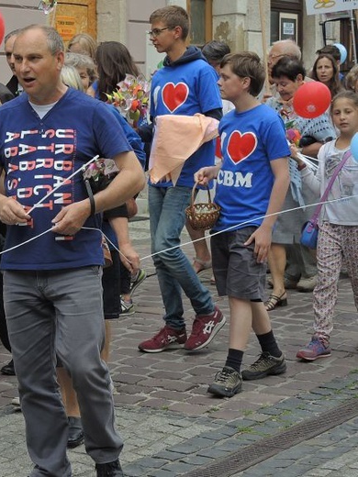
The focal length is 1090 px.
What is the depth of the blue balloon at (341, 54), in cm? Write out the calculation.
Edges: (337, 42), (344, 62)
Physical span: about 27.3 cm
Span in pixels = sqrt((344 - 337)^2 + (62 - 42)^2) = 21 px
Distance from the camera = focal length * physical span / span in pixels = 1090 * 27.3 / 21 = 1417.0 cm
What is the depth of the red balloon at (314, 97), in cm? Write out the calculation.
Edges: (292, 99), (331, 99)
Physical span: about 29.7 cm
Span in pixels = 331 - 292 = 39 px
Distance from the camera = focal length * physical span / span in pixels = 1090 * 29.7 / 39 = 830.1 cm
